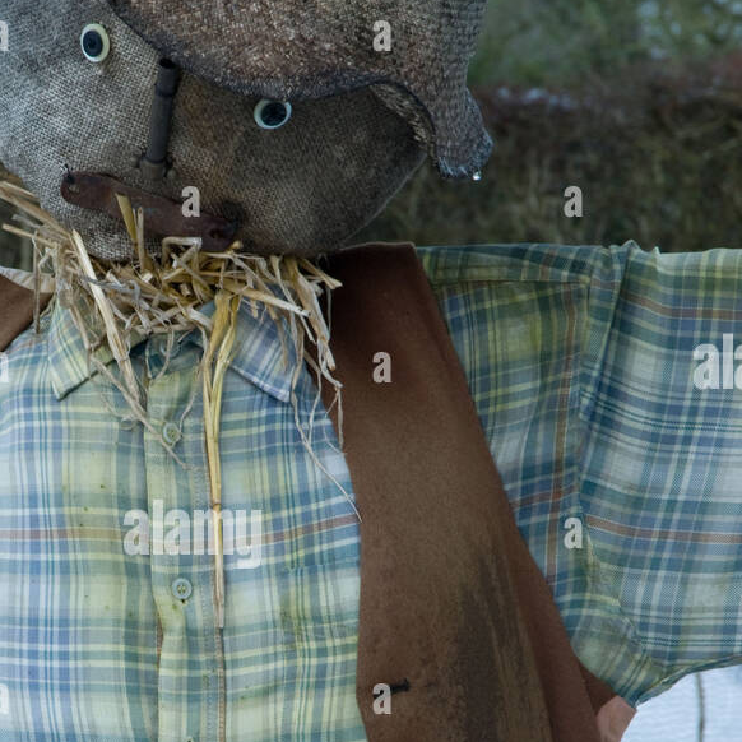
Operator: how far the brown waistcoat at (432, 740) from the scarecrow head at (245, 4)
Answer in a sentence.
Robot: From the brown waistcoat at (432, 740) to the scarecrow head at (245, 4) it is 43 cm.
Operator: Is the gap between the camera and the brown waistcoat smaller than 100 cm?
Robot: no
Operator: What is the distance between the camera and the scarecrow head at (245, 4)? Answer in a sentence.
Robot: The scarecrow head at (245, 4) is at a depth of 138 cm.
